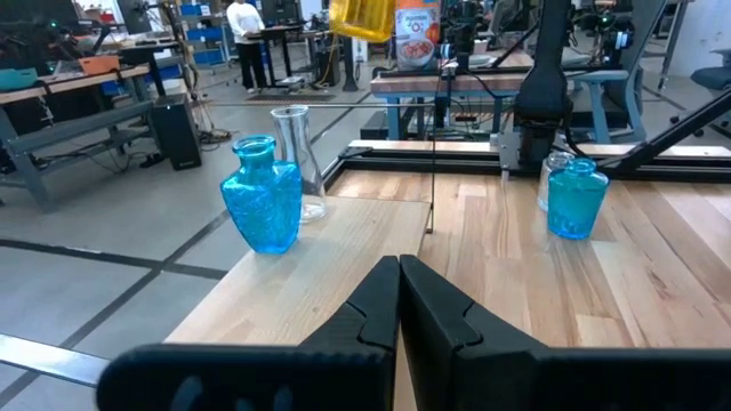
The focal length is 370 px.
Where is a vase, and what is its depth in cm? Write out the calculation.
Pixel: (263, 187)
Opposite edges: (260, 136), (260, 251)
Apparent size = 251 - 136 = 115 px
Actual size: about 13.0 cm
Depth = focal length * actual size / apparent size = 370 * 13.0 / 115 = 41.8 cm
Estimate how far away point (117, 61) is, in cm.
304.4
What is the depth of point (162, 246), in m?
2.157
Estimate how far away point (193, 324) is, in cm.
33.6
